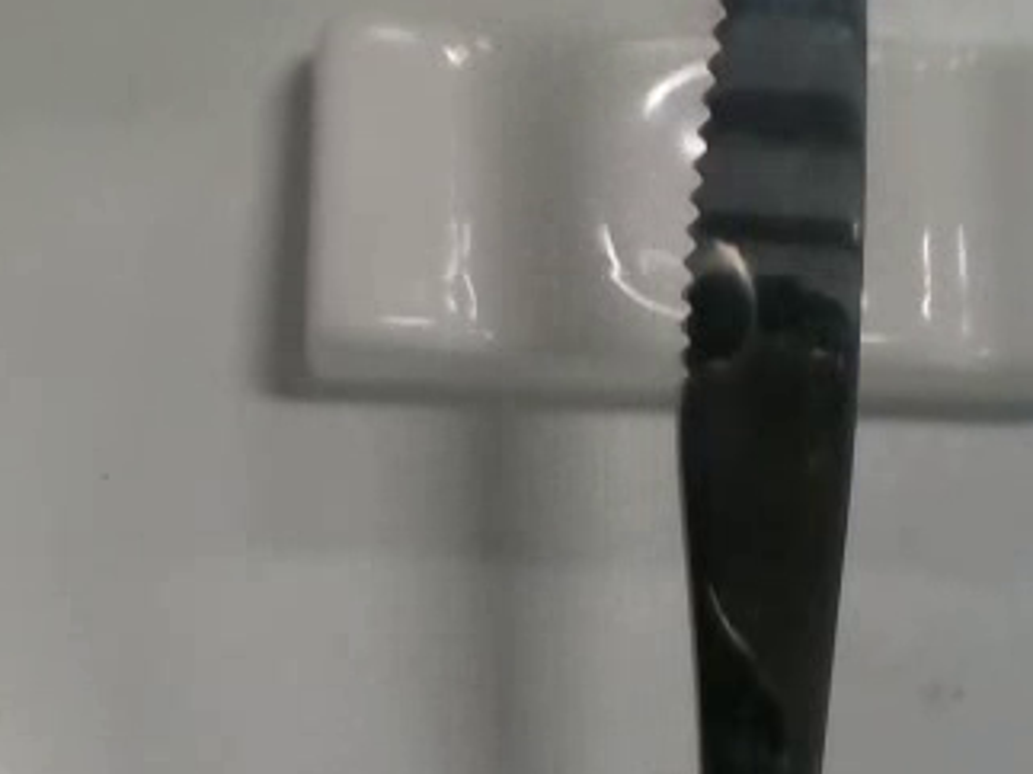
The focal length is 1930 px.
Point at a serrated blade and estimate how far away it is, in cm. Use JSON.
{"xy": [772, 327], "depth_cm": 17.1}
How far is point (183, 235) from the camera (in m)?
0.251
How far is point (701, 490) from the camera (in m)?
0.173
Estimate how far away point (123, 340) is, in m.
0.250
